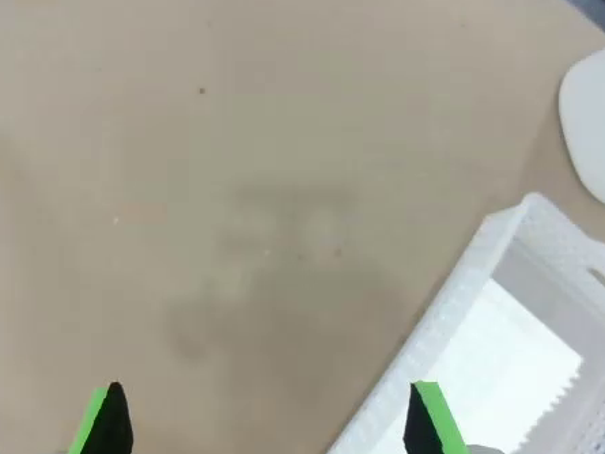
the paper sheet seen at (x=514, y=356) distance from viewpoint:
35.9 centimetres
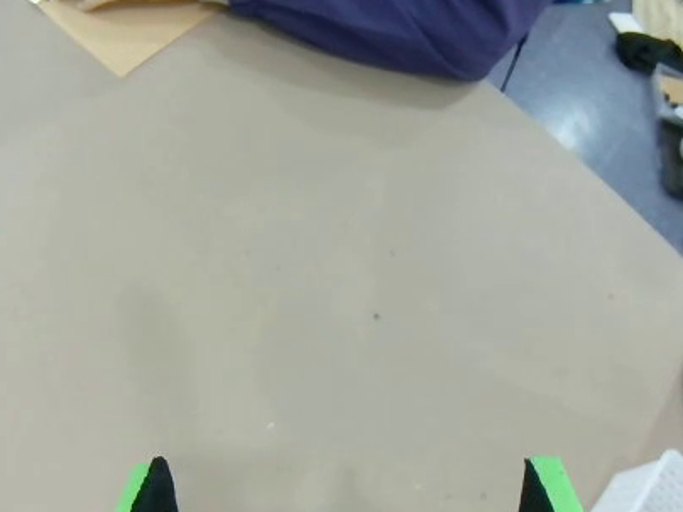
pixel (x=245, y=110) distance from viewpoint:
49.6 centimetres
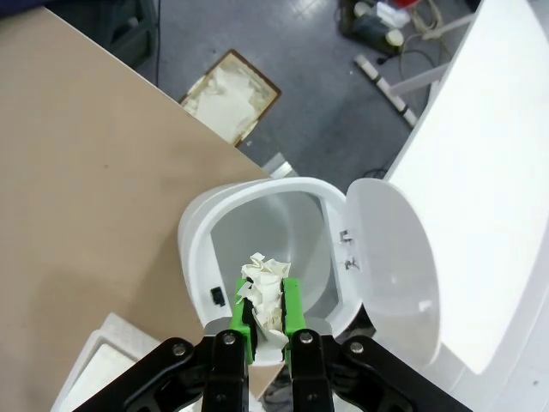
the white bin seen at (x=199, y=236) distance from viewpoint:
18.8 centimetres
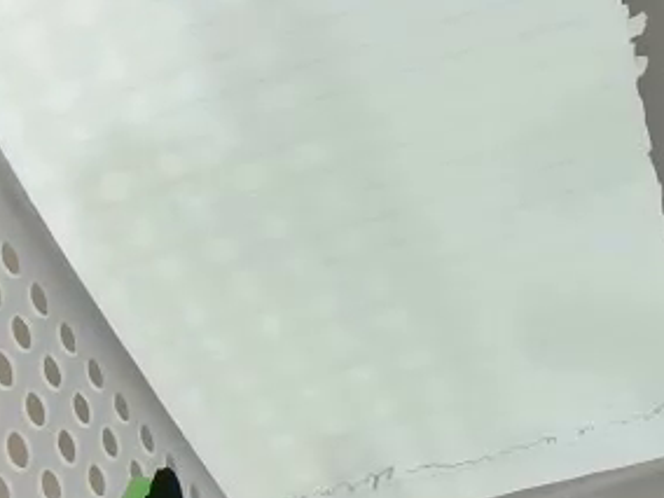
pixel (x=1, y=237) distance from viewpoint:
18.2 centimetres
